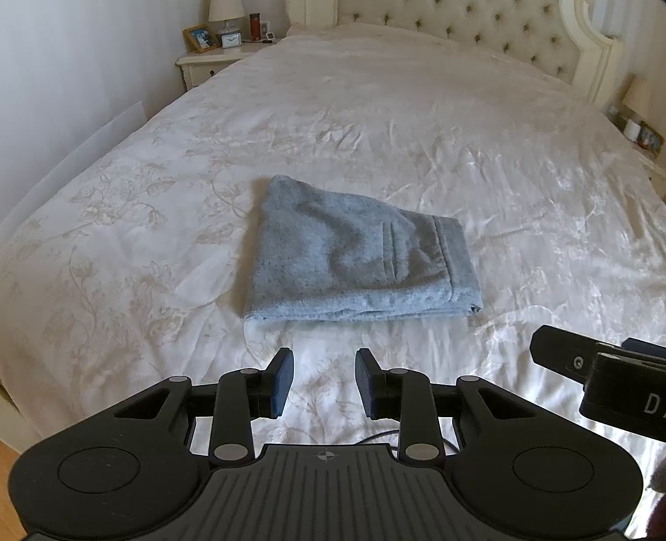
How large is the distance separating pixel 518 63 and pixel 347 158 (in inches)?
54.68

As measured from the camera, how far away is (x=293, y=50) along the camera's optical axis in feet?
3.621

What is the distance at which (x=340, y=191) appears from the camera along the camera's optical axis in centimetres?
49.7

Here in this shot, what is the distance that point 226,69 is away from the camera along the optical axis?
0.890 metres

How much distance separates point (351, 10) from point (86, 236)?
1.666 meters

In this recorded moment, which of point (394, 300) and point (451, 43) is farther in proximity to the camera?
point (451, 43)

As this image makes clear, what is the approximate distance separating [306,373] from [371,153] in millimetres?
427

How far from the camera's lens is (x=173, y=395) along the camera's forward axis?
3.18 inches

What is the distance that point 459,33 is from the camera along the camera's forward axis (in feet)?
4.036

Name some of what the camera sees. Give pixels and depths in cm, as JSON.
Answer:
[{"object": "bed", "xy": [481, 136], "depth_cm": 69.7}, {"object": "pants", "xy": [359, 258], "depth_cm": 40.3}]

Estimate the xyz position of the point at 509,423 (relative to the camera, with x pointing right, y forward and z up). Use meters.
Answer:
(0.044, 0.065, -0.037)

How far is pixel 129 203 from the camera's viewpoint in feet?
1.496

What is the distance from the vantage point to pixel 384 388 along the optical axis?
10.1 cm

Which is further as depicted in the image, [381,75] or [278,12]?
[278,12]

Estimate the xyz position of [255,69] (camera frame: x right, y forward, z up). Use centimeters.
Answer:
(-24.5, 89.7, 66.2)

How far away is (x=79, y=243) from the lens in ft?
1.298

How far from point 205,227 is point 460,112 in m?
0.753

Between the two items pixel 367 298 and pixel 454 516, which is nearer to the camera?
pixel 454 516
